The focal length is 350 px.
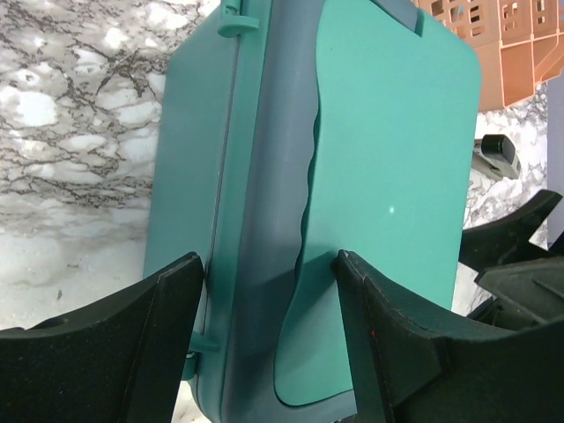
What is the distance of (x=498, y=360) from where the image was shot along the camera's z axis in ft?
0.144

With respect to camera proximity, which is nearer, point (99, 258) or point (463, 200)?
point (463, 200)

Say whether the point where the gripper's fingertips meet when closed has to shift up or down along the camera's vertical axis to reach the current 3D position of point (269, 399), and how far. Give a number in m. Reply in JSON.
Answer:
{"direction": "down", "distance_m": 0.053}

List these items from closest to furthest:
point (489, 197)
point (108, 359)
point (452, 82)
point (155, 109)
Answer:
point (108, 359)
point (452, 82)
point (155, 109)
point (489, 197)

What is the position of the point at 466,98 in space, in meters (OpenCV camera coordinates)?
(0.106, -0.069, 0.200)

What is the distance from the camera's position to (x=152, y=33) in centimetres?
24.0

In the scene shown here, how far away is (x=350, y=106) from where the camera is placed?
0.480 feet

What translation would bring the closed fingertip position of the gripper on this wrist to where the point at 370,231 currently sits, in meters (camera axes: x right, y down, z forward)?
(0.046, -0.011, 0.010)

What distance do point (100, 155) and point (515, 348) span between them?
247 mm

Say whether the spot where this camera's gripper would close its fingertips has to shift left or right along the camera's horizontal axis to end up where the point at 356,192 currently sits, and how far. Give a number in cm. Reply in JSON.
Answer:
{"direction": "right", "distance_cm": 3.9}

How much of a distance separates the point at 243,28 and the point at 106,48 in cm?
14.6

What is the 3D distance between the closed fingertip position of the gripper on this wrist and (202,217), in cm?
3.5

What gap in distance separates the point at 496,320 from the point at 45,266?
0.624 m

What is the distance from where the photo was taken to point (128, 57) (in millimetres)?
232

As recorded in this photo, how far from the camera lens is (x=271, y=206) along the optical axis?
0.126 m

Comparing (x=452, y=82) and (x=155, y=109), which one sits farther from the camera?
(x=155, y=109)

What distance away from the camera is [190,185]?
17.0 cm

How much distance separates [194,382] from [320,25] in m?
0.152

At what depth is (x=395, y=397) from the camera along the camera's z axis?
0.075 metres

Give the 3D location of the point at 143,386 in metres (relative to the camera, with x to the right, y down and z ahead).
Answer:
(-0.035, 0.043, 0.086)

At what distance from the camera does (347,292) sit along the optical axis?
12.5 centimetres

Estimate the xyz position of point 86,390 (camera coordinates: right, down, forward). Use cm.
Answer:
(-3.6, 3.2, 6.3)

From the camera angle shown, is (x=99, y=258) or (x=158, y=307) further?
(x=99, y=258)

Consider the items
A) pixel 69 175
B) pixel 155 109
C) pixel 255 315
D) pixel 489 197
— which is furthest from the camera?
pixel 489 197

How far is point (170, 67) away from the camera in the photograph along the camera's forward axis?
0.231m

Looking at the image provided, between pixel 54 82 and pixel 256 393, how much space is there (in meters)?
0.214
